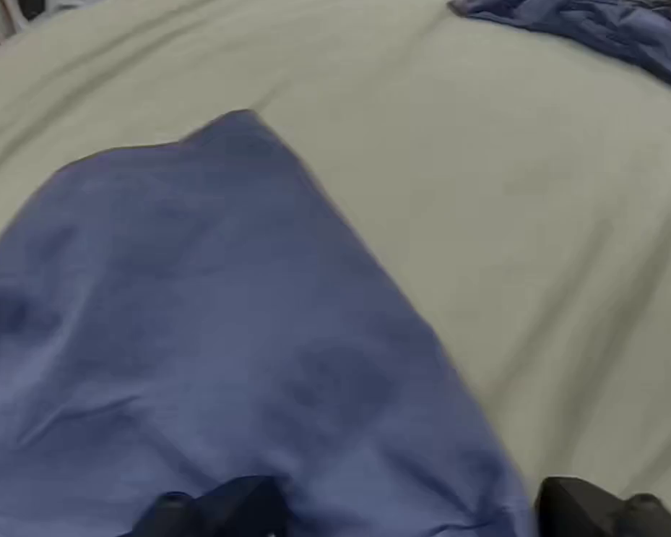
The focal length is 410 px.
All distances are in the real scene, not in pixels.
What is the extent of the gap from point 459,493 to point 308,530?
0.126 feet

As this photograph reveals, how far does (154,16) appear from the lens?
0.46 m

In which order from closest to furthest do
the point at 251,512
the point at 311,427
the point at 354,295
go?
1. the point at 251,512
2. the point at 311,427
3. the point at 354,295

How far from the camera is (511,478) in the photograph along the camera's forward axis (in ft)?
0.28

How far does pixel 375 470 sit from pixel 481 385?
4.0 centimetres

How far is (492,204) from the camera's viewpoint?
0.16 metres

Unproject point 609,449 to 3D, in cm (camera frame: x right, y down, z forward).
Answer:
(7.7, 5.1, 9.1)

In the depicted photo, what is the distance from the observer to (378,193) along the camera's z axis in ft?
0.56

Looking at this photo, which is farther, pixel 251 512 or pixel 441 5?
pixel 441 5

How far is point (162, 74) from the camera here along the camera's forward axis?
29.7 cm

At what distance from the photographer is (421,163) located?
0.18 metres

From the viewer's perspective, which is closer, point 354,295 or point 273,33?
point 354,295

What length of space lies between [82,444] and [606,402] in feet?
0.54

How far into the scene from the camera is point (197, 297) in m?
0.14

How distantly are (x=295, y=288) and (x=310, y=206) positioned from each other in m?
0.04

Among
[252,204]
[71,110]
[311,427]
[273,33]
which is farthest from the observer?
[273,33]

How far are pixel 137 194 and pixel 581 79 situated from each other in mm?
301

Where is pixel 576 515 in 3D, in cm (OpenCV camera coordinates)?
(5.0, 5.3, 6.6)

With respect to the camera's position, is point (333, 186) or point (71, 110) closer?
point (333, 186)

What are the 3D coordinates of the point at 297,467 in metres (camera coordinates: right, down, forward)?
(-0.011, 0.050, 0.098)

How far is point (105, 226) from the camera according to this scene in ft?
0.53

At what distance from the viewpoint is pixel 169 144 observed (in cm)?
20.7

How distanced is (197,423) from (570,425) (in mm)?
108
